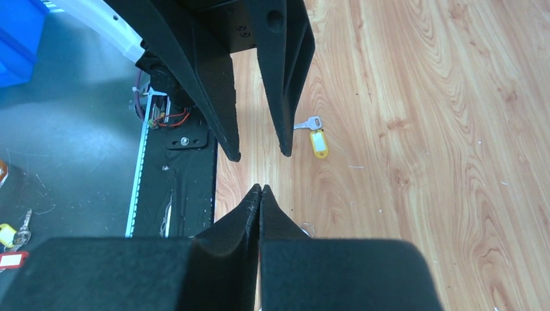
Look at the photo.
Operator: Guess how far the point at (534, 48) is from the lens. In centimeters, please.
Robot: 45.7 cm
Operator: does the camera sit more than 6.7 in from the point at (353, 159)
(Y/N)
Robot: Y
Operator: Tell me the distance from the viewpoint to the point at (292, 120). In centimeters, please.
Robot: 17.2 cm
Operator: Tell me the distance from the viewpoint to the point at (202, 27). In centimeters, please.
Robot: 16.1 cm
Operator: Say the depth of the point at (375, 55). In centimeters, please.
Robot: 48.5 cm
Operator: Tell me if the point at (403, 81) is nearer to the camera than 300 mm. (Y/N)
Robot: N
